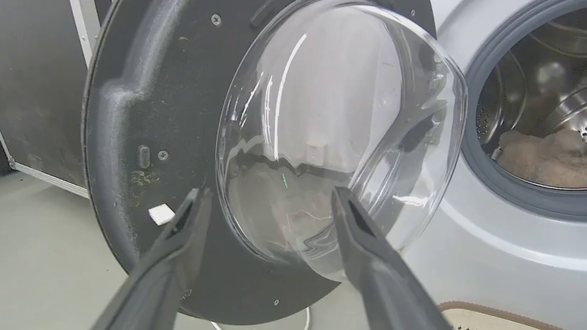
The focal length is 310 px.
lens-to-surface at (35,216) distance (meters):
1.162
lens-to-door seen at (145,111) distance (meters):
0.203
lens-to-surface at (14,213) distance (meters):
1.197
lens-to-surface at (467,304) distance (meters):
0.535
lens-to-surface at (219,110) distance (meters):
0.239
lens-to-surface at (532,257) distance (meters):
0.521
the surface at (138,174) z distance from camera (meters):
0.207
